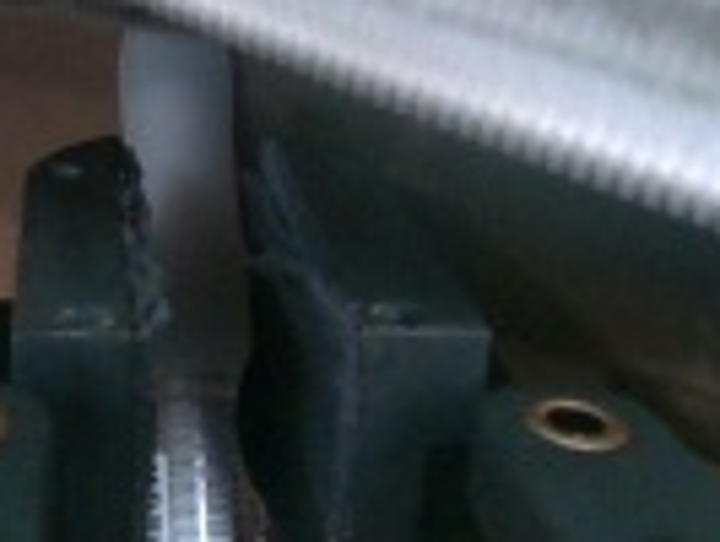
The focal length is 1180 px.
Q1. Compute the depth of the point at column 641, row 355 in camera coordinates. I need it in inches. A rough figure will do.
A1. 5 inches.

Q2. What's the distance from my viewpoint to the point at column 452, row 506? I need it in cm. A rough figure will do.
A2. 7 centimeters.

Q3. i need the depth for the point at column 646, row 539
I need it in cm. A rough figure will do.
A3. 6 centimeters.

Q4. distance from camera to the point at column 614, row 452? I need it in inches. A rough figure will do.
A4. 3 inches.

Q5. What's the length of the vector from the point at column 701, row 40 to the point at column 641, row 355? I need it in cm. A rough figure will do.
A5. 6 centimeters.

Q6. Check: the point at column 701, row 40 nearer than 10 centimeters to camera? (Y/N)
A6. Y.

